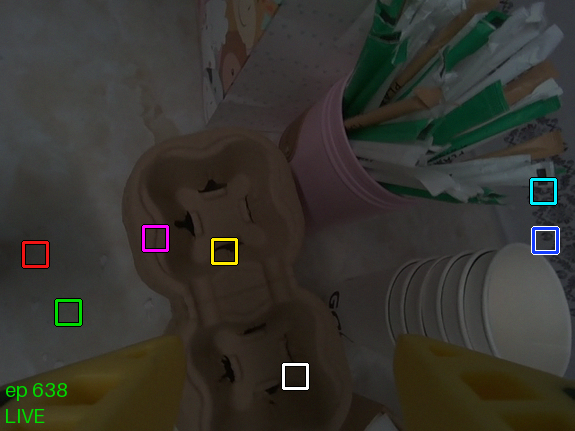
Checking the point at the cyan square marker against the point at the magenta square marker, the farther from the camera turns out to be the point at the cyan square marker.
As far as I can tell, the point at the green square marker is 26.5 cm from the camera.
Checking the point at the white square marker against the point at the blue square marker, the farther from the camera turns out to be the point at the blue square marker.
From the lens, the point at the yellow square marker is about 25.5 cm away.
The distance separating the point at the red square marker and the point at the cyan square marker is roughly 61.0 cm.
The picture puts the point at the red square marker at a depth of 26.2 cm.
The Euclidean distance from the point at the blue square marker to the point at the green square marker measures 60.4 cm.
